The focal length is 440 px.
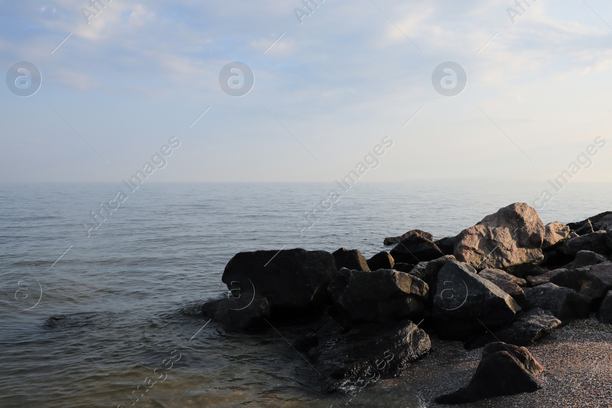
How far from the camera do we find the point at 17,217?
35.6 m

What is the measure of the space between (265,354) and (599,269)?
7.36 m

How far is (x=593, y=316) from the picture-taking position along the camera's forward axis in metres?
8.45

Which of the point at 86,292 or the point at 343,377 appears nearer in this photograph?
the point at 343,377

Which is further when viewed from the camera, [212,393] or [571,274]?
[571,274]

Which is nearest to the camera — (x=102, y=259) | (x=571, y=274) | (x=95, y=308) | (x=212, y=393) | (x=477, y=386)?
(x=477, y=386)

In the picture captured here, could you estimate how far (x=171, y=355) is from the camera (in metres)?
9.25

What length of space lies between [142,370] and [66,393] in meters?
1.23

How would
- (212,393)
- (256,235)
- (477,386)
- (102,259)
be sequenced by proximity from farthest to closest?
(256,235) > (102,259) > (212,393) > (477,386)

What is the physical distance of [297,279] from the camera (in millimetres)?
11081

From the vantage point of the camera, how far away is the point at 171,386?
7819mm

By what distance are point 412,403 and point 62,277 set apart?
14010 millimetres

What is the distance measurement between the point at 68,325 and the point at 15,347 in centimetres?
134

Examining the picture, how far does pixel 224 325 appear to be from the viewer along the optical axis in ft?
35.8

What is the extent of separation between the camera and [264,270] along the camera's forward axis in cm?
1128

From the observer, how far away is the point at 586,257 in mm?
10850

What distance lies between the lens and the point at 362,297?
355 inches

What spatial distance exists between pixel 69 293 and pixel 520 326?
13.0 metres

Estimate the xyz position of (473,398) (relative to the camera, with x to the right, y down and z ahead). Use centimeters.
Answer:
(238, 277, 616)

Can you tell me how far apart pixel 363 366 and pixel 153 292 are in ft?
28.0

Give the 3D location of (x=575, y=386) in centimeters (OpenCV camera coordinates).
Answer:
(356, 241, 560)

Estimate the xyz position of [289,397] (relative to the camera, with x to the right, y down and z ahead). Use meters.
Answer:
(-0.24, 3.13, 7.28)
